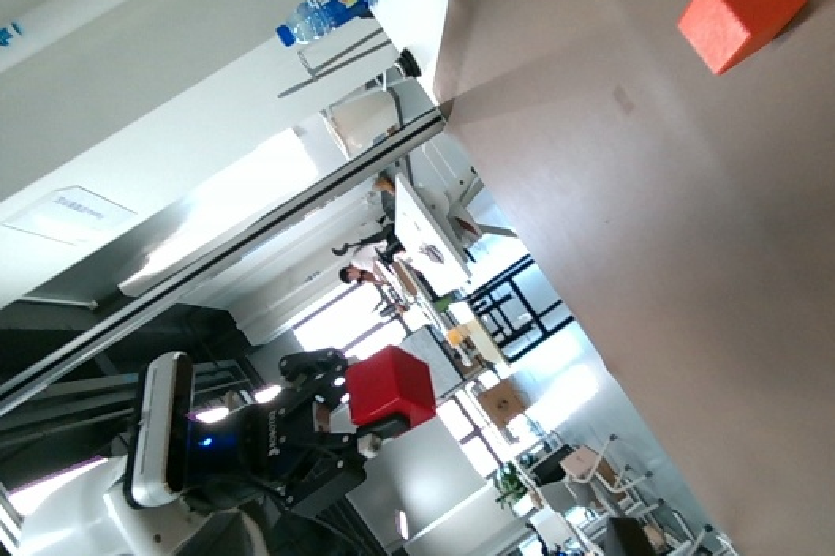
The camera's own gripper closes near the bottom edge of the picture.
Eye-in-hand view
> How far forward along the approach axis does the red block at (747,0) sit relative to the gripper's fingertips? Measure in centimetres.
Approximately 25.0 cm
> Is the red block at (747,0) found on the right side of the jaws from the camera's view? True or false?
True
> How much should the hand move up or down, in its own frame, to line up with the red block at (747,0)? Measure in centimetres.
Up by 22.8 cm
